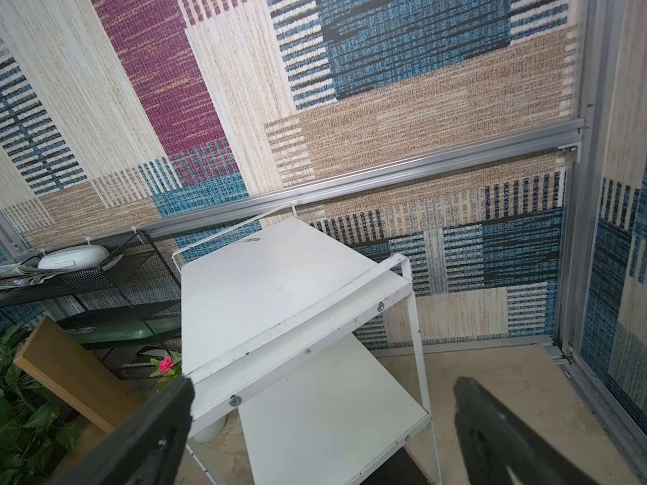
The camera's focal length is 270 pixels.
Can you tell how much farther the camera is from the surface at (127, 66) than from the surface at (195, 404)? I need it in cm.
Answer: 28 cm
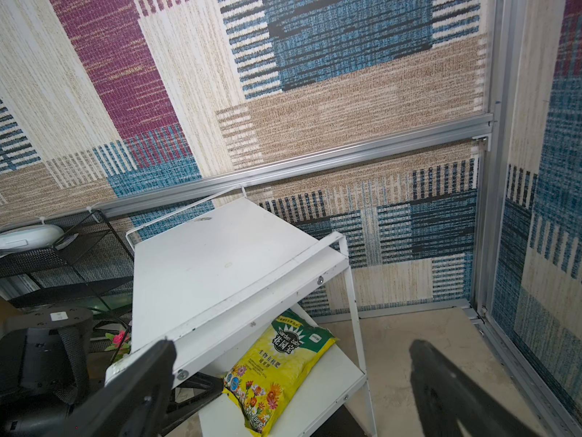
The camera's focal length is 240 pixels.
Can you tell how much farther the camera is from the surface at (124, 191) than from the surface at (260, 240)? I need it in cm.
Answer: 25 cm
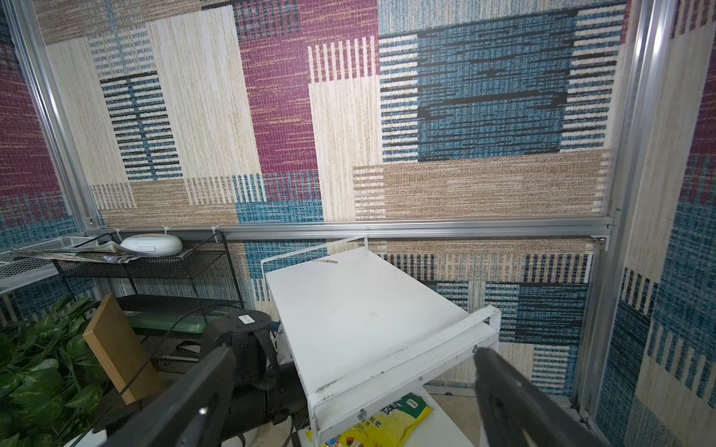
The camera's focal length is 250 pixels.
Can you tell how much farther the camera is from the surface at (151, 201) than from the surface at (649, 431)? I need it in cm.
Answer: 21 cm
